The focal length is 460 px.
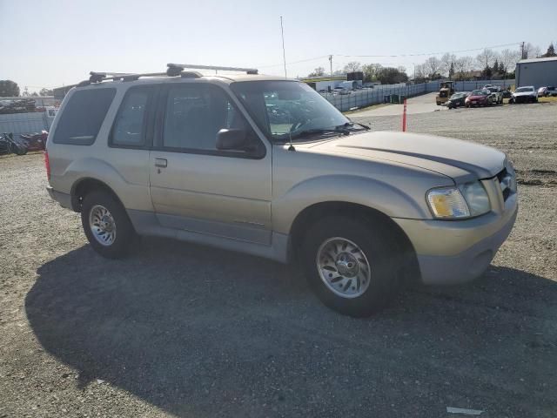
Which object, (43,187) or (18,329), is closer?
(18,329)

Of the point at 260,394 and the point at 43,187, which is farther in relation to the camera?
the point at 43,187

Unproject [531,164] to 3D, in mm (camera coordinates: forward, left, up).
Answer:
(9453, -5241, 929)

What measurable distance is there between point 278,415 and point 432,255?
4.98 feet

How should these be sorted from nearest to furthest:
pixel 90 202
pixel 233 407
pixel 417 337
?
pixel 233 407
pixel 417 337
pixel 90 202

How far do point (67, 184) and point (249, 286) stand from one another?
2726 mm

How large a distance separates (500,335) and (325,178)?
1.74 metres

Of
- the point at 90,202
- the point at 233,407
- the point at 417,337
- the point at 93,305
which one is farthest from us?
the point at 90,202

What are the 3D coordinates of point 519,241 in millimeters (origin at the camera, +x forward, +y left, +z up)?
(5207, -2748, -373)

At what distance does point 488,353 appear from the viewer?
3156mm

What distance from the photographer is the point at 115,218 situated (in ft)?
17.0

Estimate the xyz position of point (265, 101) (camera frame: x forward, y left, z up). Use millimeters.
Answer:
(4309, 127, 1016)

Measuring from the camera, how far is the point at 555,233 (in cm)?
535

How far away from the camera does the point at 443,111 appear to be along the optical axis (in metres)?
37.6

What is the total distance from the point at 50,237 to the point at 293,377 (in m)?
4.93

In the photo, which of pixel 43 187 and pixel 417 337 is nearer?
pixel 417 337

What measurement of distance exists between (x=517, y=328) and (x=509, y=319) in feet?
0.47

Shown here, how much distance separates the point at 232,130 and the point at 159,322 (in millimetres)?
1742

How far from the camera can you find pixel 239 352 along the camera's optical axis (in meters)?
3.37

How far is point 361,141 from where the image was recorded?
13.0 ft

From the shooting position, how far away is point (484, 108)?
1453 inches

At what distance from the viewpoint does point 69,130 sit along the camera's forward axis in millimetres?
5531

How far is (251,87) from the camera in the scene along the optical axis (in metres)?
4.34
